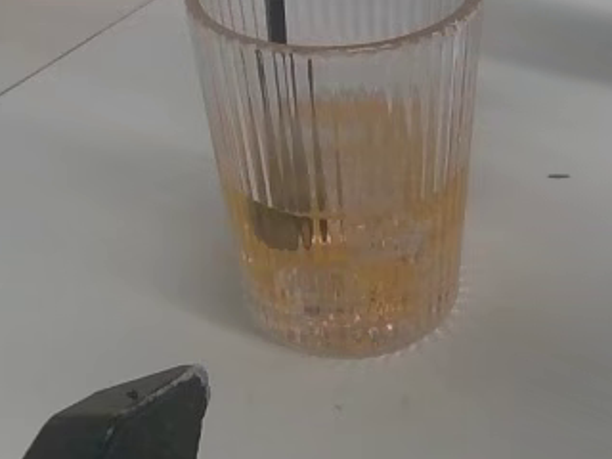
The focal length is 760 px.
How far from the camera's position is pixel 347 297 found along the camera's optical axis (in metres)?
0.203

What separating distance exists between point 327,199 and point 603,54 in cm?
19.8

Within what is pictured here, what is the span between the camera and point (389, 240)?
19.4cm

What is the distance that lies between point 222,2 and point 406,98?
2.08 inches

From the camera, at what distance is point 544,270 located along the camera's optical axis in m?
0.224

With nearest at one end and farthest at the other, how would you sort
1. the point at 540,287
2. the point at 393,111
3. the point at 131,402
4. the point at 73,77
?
the point at 131,402
the point at 393,111
the point at 540,287
the point at 73,77

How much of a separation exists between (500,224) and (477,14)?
9.0 cm

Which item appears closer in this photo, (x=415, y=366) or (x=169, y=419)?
(x=169, y=419)

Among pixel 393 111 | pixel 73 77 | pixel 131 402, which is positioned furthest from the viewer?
pixel 73 77

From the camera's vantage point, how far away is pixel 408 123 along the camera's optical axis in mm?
175

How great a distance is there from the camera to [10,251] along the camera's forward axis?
0.255 m

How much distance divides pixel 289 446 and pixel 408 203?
67 mm

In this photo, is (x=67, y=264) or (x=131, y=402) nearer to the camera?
(x=131, y=402)

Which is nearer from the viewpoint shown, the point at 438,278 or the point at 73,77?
the point at 438,278

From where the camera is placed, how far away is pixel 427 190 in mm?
191

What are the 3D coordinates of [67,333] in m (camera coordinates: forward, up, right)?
(0.223, -0.030, -0.068)

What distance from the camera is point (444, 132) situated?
18.4 centimetres

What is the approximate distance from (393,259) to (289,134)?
0.047 m

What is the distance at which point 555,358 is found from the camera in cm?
19.6

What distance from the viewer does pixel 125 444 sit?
75 millimetres

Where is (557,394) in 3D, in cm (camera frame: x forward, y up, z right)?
(18.7, -4.2, 6.5)

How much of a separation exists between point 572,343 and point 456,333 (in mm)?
32

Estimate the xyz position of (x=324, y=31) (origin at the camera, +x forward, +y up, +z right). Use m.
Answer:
(0.212, 0.053, 0.005)
